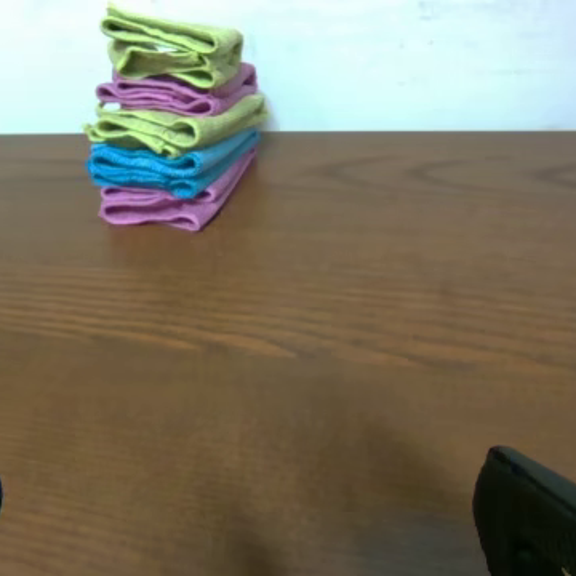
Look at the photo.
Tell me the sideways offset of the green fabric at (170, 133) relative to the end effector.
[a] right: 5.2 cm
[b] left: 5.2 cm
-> [b] left: 5.2 cm
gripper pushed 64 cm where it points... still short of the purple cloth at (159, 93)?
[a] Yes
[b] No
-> [b] No
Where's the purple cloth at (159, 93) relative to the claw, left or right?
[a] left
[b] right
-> [a] left
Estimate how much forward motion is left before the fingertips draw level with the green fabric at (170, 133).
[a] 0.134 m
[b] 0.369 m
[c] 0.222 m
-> [b] 0.369 m
